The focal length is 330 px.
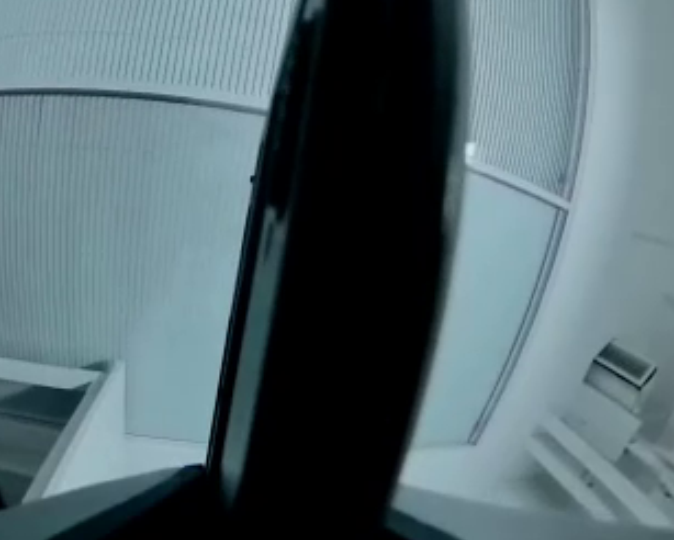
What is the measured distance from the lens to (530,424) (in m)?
0.890

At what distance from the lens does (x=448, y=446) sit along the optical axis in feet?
2.828

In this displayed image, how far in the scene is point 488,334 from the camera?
0.964 metres

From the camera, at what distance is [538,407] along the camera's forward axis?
35.84 inches

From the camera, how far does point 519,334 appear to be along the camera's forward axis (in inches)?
39.13

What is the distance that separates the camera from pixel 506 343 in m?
0.973

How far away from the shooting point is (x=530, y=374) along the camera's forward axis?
94.4 cm
